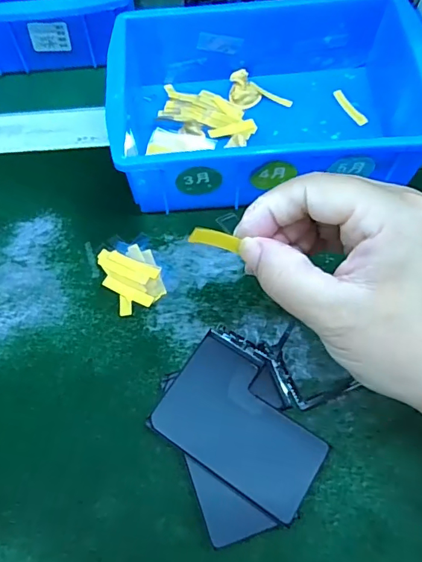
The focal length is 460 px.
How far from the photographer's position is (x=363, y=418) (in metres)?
0.262

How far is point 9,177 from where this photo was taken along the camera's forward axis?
334 mm

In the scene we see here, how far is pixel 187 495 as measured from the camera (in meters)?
0.245

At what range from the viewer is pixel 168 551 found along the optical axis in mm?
231

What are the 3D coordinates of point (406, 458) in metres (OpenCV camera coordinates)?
(0.105, 0.096, 0.256)

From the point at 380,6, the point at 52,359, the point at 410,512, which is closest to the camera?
the point at 410,512

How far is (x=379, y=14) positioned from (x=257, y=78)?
9.3 centimetres

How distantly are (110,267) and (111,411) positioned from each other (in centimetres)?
9.2

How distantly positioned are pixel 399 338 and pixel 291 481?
4.34 inches

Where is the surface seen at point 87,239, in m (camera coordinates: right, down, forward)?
(-0.085, -0.029, 0.314)

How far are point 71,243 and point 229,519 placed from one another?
0.196 m

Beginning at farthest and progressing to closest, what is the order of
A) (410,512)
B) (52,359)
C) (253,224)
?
(52,359)
(410,512)
(253,224)

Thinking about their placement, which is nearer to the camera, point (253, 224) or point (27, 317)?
point (253, 224)

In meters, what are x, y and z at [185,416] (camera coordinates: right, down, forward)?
(-0.014, 0.073, 0.249)

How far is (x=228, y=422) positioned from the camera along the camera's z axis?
0.248 m

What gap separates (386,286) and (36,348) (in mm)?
205

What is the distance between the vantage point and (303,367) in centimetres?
27.6

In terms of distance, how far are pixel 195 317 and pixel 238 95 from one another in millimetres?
175

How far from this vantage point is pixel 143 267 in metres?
0.298

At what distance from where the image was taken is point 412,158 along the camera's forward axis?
288mm

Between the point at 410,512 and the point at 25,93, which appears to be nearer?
the point at 410,512

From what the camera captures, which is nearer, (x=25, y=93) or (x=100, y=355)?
(x=100, y=355)

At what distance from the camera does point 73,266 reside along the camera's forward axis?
304 millimetres
